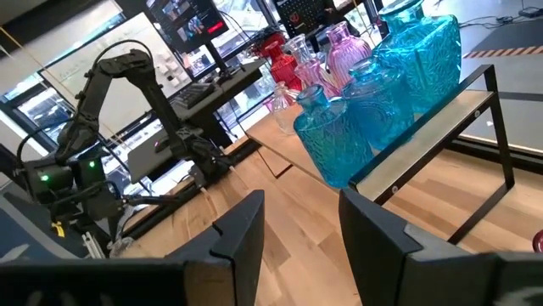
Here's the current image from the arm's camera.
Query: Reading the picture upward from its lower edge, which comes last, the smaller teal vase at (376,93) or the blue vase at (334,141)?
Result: The smaller teal vase.
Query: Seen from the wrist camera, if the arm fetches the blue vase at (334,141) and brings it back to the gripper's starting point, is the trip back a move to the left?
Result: Yes.
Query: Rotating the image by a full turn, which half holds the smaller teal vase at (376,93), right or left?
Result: Right.
